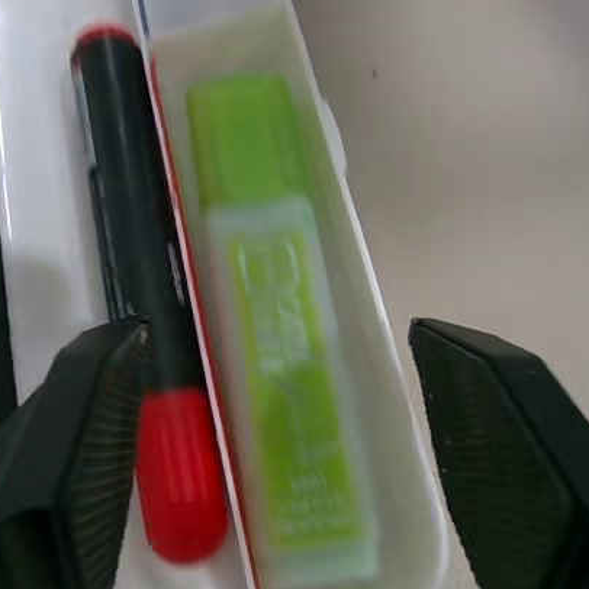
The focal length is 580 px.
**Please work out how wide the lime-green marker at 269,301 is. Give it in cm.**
2.5 cm

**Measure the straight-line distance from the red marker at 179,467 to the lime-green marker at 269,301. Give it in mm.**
37 mm

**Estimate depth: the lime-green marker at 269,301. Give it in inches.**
4.6 in

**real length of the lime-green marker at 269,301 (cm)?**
11.1 cm

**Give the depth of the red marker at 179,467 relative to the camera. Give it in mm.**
108 mm

